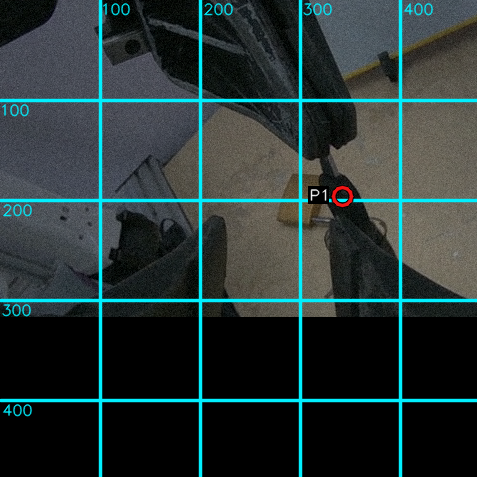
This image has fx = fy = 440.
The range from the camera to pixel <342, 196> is 0.14 meters.
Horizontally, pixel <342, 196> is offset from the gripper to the right.
